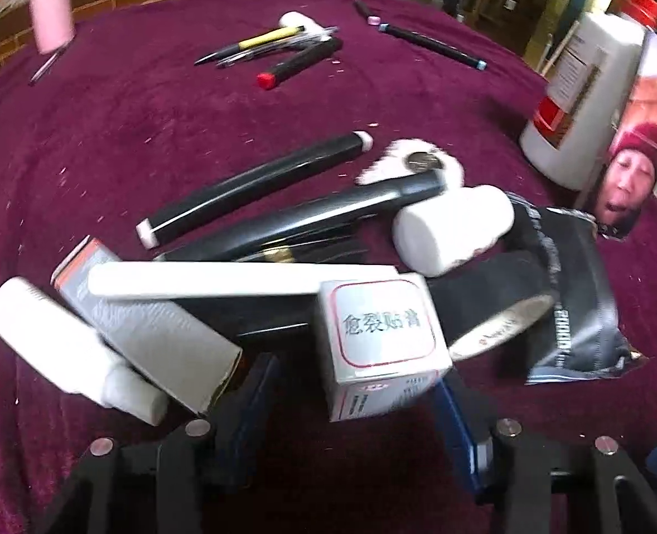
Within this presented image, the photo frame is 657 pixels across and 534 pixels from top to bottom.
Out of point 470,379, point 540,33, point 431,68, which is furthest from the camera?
point 540,33

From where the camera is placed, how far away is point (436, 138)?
0.24m

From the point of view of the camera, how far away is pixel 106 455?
0.06 metres

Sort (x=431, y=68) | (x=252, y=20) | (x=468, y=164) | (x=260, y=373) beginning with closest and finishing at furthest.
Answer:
1. (x=260, y=373)
2. (x=468, y=164)
3. (x=431, y=68)
4. (x=252, y=20)

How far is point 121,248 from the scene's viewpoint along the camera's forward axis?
0.515 ft

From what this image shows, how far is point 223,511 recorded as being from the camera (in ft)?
0.33

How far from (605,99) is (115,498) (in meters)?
0.31

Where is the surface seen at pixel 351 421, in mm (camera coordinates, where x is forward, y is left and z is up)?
(126, -8, -61)

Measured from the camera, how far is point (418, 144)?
0.19 m

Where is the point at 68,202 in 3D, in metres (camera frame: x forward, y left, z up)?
(0.169, 0.166, 0.041)

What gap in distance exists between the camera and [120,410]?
0.373ft

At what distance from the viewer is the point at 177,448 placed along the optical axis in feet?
0.22

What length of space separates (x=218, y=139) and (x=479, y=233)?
0.566 feet

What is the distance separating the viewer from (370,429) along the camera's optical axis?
4.90 inches

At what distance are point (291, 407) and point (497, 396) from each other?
0.09m

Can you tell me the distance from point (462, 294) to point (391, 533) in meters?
0.10

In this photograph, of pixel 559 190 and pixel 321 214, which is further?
pixel 559 190

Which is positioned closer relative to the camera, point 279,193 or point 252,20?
point 279,193

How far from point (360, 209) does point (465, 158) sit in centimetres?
13.3

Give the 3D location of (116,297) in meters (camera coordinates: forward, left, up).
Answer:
(0.105, 0.076, -0.011)

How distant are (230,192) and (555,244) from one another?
170 mm

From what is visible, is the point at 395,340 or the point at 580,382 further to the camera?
the point at 580,382

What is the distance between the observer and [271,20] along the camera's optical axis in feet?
1.21
